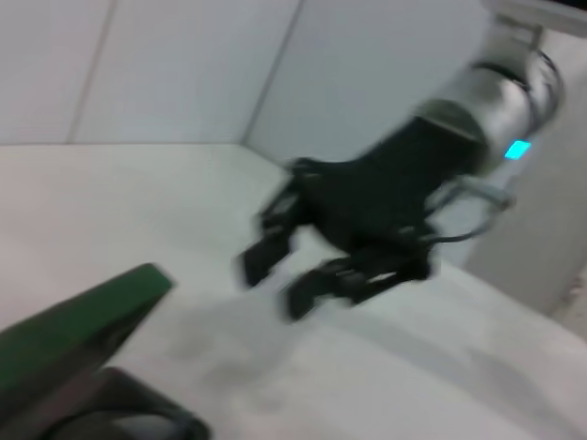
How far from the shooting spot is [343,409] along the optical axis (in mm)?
378

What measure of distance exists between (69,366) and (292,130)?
72.9cm

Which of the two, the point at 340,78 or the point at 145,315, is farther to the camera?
the point at 340,78

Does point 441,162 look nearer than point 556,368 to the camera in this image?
Yes

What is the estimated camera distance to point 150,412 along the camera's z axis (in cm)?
27.7

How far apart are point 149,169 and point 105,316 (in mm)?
429

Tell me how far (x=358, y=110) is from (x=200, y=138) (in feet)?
0.797

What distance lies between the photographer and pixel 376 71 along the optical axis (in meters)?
0.856

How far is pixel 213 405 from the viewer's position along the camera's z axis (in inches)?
12.67

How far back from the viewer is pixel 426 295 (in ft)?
2.194

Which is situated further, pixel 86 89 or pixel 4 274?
pixel 86 89

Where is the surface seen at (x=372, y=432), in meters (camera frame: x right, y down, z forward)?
(0.051, 0.136, 0.369)

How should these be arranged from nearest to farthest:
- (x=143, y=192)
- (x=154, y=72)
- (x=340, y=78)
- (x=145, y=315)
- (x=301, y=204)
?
(x=145, y=315)
(x=301, y=204)
(x=143, y=192)
(x=154, y=72)
(x=340, y=78)

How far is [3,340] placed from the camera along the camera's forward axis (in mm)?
178

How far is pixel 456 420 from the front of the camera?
1.417 feet

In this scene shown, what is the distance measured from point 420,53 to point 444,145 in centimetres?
51.0

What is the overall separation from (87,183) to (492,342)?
1.456 feet

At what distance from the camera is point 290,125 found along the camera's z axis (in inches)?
36.20

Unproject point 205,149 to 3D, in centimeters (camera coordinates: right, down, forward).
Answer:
(-12.7, -10.2, 82.3)

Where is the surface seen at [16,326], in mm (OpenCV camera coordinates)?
(-90, 35, 187)

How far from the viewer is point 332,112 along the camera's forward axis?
0.890m

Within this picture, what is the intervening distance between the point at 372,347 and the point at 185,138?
432mm

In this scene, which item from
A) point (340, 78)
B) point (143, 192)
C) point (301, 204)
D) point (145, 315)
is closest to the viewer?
point (145, 315)
